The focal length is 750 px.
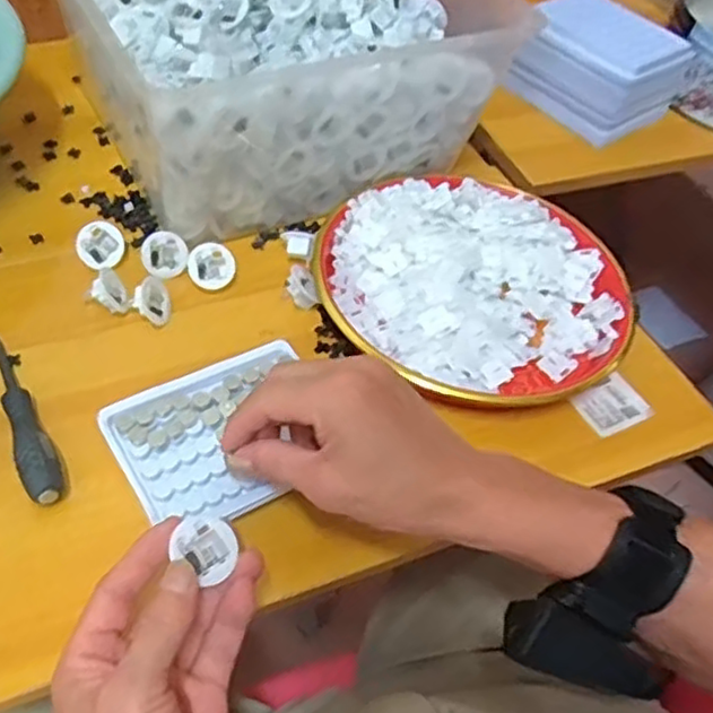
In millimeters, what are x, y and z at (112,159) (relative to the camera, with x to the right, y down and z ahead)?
(-193, -155, 581)

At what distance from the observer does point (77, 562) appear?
388 mm

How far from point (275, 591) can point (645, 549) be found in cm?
18.4

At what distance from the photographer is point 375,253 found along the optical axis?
1.797ft

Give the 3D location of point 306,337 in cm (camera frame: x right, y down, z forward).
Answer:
(-3.5, -1.3, 51.7)

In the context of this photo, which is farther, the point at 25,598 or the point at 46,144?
the point at 46,144

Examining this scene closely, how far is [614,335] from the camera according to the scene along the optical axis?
527 millimetres

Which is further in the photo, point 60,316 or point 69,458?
point 60,316

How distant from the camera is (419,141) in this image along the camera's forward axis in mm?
578

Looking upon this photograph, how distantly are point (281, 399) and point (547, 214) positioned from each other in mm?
308

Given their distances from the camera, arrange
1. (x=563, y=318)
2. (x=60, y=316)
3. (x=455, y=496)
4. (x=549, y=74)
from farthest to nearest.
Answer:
1. (x=549, y=74)
2. (x=563, y=318)
3. (x=60, y=316)
4. (x=455, y=496)

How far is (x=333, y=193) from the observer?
57.1 cm

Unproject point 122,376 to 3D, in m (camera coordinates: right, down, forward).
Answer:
(-0.151, 0.013, 0.468)

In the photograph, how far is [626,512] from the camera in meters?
0.37

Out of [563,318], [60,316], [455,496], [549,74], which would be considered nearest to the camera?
[455,496]

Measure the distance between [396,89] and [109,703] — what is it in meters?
0.42

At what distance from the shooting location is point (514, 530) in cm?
35.7

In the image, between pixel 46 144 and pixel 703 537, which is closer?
pixel 703 537

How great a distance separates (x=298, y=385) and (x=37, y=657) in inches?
7.53

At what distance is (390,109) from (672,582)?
0.35 meters

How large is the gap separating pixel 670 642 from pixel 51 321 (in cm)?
40.2

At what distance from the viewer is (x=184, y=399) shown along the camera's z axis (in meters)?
0.44

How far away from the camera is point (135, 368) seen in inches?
18.66
